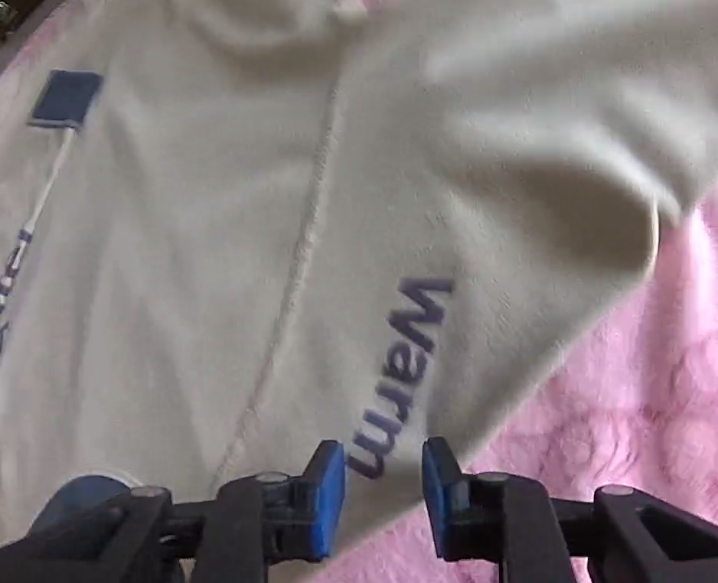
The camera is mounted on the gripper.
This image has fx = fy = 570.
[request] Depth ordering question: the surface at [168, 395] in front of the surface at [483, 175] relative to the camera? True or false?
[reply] False
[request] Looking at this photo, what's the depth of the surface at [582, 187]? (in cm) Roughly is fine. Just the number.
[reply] 15
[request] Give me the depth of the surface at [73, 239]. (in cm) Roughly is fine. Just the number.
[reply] 30
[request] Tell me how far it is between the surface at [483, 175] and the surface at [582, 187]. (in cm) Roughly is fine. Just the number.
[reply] 3
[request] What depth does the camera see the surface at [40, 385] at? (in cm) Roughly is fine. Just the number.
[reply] 28
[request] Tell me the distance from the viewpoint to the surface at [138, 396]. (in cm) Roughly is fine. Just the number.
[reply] 23
